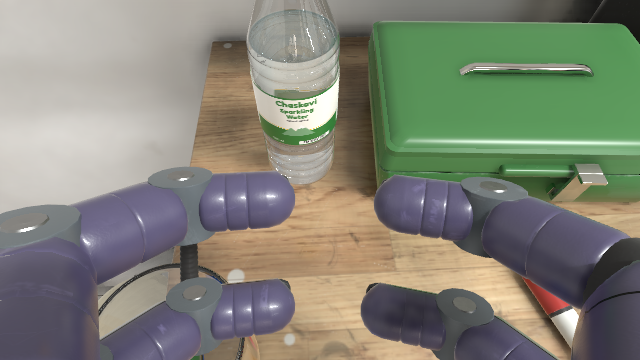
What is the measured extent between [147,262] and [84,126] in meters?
0.587

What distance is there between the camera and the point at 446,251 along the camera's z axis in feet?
0.998

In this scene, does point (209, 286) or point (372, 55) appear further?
point (372, 55)

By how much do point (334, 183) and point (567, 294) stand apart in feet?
0.857

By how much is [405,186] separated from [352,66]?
1.152 feet

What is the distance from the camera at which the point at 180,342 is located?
0.115 meters

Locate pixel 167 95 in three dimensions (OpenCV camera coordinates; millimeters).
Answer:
(-226, -125, 539)

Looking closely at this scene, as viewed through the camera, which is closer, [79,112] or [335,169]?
[335,169]

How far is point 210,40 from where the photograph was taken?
46.7 cm

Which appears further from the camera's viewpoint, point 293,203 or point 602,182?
point 602,182

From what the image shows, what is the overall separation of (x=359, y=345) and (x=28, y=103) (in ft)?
1.916

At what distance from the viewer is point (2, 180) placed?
2.265 feet

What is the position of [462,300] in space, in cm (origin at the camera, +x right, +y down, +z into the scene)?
(5.0, 4.3, 12.8)

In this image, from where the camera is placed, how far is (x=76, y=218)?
0.083m

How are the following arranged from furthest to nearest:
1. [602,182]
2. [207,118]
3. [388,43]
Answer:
[207,118] > [388,43] > [602,182]

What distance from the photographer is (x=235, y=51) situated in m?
0.452

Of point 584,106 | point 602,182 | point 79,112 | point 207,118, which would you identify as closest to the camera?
point 602,182

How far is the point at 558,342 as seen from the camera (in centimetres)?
26.5

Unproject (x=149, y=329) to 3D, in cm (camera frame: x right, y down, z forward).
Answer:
(-5.2, 4.6, 11.2)

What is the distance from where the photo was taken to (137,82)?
0.516 metres

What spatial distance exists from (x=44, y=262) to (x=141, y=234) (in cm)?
2.8

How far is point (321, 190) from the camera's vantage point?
1.108 feet

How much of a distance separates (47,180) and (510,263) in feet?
2.727
